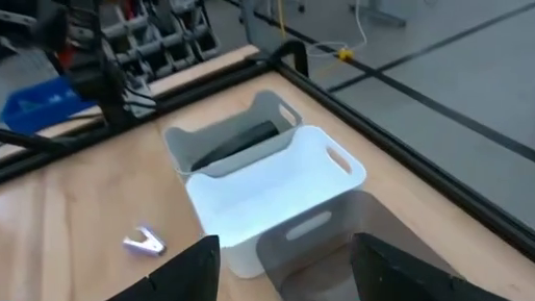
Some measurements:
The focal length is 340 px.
**Where does the dark stapler sit laterally compared with the fingertips? In metres, please. Answer in JSON. Positive means left.**
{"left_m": 0.038}

**how much further does the gripper need to advance to be level with the dark stapler
In metres, please. Answer in JSON.**
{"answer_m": 0.414}

